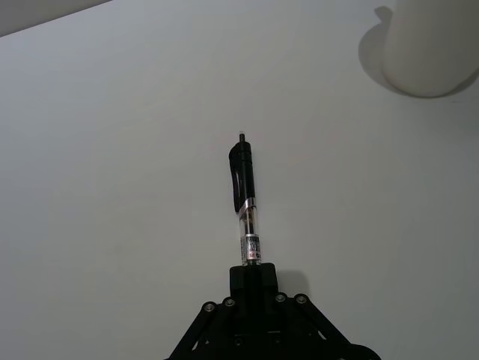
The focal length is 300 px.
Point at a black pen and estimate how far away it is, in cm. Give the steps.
Position in the image: (240, 154)
Edge pixels: (234, 200), (254, 198)
Size in pixels = √((254 − 234)² + (200 − 198)²) = 20 px
Physical size ≈ 1.4 cm
Depth = focal length × physical size ÷ size in pixels = 300 × 1.4 ÷ 20 = 21.0 cm
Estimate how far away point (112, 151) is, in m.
0.221
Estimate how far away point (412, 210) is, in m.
0.190
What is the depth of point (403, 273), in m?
0.174
